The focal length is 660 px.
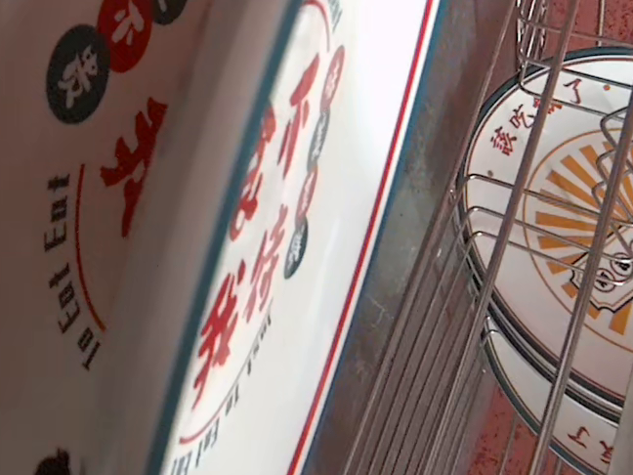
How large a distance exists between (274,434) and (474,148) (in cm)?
23.5

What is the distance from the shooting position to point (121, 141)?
4.98 inches

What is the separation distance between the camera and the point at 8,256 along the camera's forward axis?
0.337 ft

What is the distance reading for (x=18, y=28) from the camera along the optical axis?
0.092 m

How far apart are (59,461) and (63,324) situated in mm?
36

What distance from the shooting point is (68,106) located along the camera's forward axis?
11.0 centimetres

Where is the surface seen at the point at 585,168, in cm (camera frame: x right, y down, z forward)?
(13.3, -3.9, 41.7)

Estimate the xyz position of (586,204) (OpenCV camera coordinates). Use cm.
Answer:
(13.0, -2.1, 41.3)

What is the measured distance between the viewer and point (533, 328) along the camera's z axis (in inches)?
15.23

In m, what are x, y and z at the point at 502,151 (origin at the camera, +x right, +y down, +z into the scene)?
(0.093, -0.047, 0.410)

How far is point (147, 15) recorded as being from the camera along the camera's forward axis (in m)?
0.123

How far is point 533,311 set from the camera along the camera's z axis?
39.0 cm

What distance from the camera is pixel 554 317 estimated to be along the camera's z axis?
39.2cm

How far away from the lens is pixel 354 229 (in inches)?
9.44
